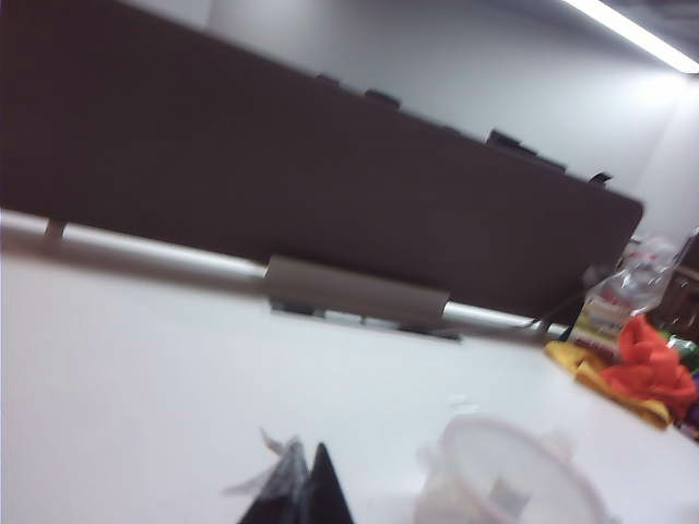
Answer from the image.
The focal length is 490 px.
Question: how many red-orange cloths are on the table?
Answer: just one

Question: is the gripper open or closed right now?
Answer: looks closed, or very nearly

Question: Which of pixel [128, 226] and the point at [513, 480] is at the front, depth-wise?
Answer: The point at [513, 480] is nearer.

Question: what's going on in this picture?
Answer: a tilted view across a white table with a round translucent container up front, bright cloths and some clutter on the right, and a big dark panel behind.

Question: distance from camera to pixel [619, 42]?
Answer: I'd say 334.9 cm.

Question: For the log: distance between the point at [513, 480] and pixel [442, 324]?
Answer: Best guess: 50.8 cm.

